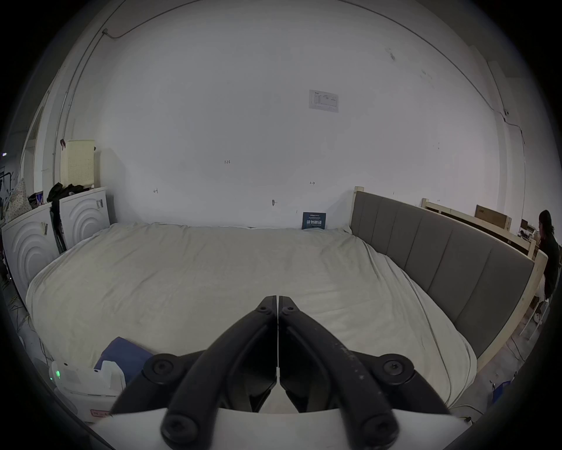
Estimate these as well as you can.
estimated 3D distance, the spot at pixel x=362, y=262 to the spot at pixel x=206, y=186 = 1094 millimetres
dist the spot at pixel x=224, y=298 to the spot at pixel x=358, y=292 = 441 millimetres
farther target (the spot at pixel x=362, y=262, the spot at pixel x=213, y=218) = The spot at pixel x=213, y=218
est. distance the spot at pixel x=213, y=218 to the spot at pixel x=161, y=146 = 735 millimetres
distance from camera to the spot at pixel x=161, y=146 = 980 millimetres
